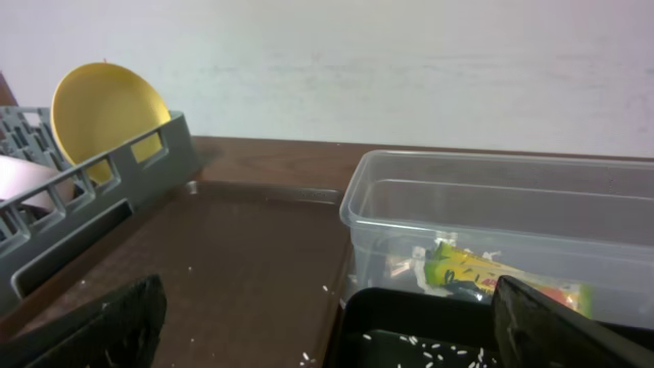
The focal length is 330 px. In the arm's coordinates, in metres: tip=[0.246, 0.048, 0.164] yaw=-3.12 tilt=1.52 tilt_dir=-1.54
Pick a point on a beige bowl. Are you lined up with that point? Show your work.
Beige bowl: at (24, 175)
Where the gripper would land if lowered straight down: below the picture
Gap right in the picture ~ -0.341 m
Gap up in the picture ~ 0.255 m
Picture right, in the arm's axes = (cos(yaw), sin(yaw)) = (cos(-3.12), sin(-3.12)) = (-1.000, -0.022)
Picture up, in the arm's axes = (-sin(yaw), cos(yaw)) = (0.022, -1.000)
Move = gap right * picture right + gap up * picture up = -0.341 * (-1.000, -0.022) + 0.255 * (0.022, -1.000) = (0.347, -0.247) m
New position = tip + move = (0.246, 0.048) + (0.347, -0.247) = (0.593, -0.199) m
Length of the move = sqrt(0.347**2 + (-0.247)**2) = 0.426 m
Lined up (within 0.02 m)? 0.426 >= 0.02, so no
